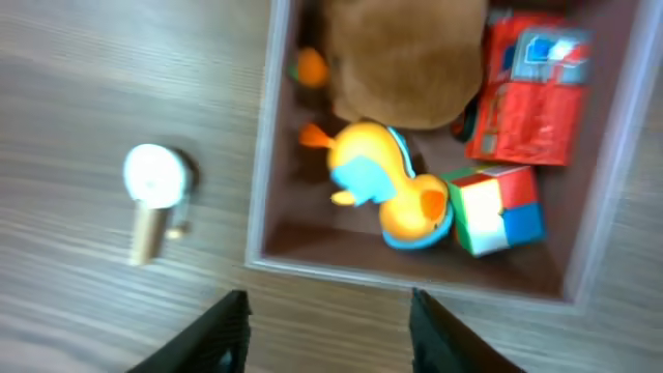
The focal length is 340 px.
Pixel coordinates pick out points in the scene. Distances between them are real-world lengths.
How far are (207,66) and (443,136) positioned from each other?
0.637 feet

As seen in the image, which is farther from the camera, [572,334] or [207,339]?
[572,334]

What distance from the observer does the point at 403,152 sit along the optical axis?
0.23m

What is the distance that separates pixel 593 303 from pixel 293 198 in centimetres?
27.0

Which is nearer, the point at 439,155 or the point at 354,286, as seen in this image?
the point at 439,155

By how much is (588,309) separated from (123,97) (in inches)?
16.83

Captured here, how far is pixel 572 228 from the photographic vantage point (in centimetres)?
19.9

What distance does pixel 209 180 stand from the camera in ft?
0.91

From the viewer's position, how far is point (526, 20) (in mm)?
205

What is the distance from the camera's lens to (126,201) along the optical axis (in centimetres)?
28.3

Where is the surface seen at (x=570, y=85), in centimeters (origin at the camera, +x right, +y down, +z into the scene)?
(13.6, -5.8, 19.1)

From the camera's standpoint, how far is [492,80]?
0.21 meters

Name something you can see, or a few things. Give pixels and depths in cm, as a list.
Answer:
- red packet (528, 93): 19.3 cm
- brown plush (408, 57): 17.9 cm
- round white cap (155, 197): 26.5 cm
- yellow duck toy (388, 187): 22.5 cm
- colour cube (497, 210): 22.1 cm

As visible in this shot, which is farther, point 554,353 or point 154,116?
point 554,353

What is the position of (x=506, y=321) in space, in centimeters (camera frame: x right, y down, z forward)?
(15.1, 11.6, 28.9)

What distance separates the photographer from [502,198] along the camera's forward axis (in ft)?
0.72

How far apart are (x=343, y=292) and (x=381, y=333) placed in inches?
1.99

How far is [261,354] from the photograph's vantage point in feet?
0.99
